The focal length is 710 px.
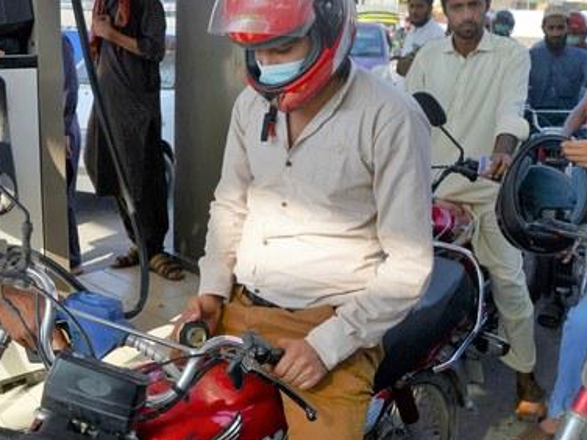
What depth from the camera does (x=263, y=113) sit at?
2.00 m

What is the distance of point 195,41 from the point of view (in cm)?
459

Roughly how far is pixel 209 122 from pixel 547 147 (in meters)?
2.70

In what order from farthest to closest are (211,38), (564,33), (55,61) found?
(564,33) > (211,38) > (55,61)

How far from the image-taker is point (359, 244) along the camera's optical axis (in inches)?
74.1

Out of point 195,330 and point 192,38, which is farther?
point 192,38

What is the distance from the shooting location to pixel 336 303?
193 centimetres

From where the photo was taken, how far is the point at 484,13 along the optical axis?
3.40 meters

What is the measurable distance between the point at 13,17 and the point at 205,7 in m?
1.70

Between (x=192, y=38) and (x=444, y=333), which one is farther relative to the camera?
(x=192, y=38)

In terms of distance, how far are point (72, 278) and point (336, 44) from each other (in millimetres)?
867

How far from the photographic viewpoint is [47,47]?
10.2ft

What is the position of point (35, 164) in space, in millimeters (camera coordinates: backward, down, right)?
(-3195, -253, -1176)

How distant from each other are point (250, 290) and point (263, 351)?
0.67m

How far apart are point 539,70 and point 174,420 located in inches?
239

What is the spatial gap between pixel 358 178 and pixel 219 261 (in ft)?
1.75

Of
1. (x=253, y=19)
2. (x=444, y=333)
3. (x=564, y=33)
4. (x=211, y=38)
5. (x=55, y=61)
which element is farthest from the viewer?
(x=564, y=33)

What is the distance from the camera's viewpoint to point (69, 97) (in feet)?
14.8

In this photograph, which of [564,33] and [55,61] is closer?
[55,61]

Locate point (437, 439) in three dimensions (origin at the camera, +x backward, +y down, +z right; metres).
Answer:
(-2.87, 0.86, 0.57)

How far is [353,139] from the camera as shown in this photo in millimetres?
1805

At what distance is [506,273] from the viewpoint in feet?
11.4

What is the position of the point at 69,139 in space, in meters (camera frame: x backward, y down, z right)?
(-4.81, -0.55, -1.54)
